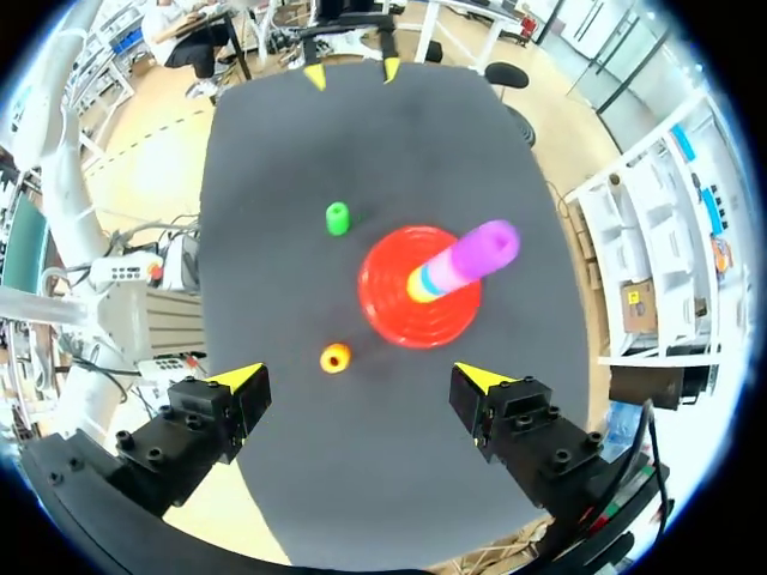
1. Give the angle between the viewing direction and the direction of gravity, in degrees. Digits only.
10
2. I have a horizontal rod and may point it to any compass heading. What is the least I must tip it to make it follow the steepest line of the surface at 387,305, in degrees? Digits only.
4
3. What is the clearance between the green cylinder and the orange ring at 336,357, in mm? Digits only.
148
